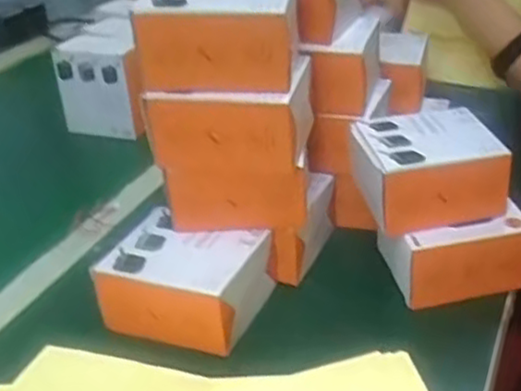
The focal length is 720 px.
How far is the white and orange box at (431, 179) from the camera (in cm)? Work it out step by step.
Edge pixels: (352, 171), (511, 171)
Actual span ~ 13.8 cm
Span in the image = 511 - 352 = 159 px
Depth = focal length * actual span / span in the image = 720 * 13.8 / 159 = 62.5 cm
